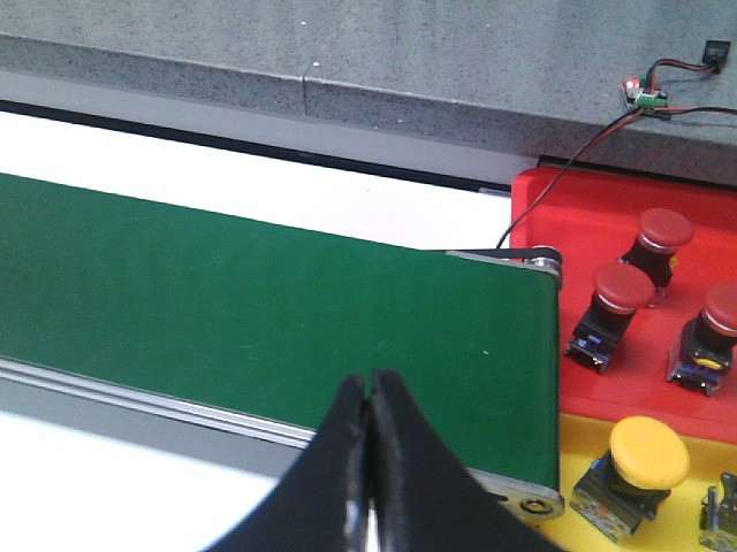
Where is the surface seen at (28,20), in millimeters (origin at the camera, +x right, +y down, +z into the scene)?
(-337, -243, 572)

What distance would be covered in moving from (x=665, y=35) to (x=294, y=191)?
0.412 meters

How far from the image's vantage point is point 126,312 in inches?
13.73

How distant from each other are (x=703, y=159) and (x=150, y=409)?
0.449 meters

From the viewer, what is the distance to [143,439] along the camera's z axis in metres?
0.364

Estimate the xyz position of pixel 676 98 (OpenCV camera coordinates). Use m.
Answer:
(0.270, -0.143, 0.495)

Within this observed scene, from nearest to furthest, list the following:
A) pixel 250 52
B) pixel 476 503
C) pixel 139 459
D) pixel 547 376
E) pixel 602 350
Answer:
pixel 476 503, pixel 547 376, pixel 139 459, pixel 602 350, pixel 250 52

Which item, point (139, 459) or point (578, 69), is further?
point (578, 69)

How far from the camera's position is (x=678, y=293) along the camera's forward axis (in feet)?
1.505

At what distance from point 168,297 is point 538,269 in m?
0.241

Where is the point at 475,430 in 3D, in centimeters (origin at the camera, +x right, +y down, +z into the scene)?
(5.8, 8.9, 30.0)

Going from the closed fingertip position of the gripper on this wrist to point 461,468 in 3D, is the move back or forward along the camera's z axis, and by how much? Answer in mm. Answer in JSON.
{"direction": "back", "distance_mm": 38}

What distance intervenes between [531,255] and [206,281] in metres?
0.220

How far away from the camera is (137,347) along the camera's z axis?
33.0 centimetres

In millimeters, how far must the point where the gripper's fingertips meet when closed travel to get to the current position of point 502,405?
213

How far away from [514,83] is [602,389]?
0.273m

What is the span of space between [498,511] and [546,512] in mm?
249

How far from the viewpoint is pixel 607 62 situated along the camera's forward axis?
541 millimetres

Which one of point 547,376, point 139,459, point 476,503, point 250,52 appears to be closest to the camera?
point 476,503

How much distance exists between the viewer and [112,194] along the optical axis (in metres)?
0.425

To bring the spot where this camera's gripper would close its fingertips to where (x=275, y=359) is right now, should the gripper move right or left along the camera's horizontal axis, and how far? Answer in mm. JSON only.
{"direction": "left", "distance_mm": 55}

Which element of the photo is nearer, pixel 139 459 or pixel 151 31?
pixel 139 459

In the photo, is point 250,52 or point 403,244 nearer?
point 403,244

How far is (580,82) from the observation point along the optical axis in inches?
20.14

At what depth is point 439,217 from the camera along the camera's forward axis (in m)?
0.525

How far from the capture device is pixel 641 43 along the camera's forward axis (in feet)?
1.876

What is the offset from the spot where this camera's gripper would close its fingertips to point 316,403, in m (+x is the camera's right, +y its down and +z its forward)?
(-0.030, 0.045, 0.193)
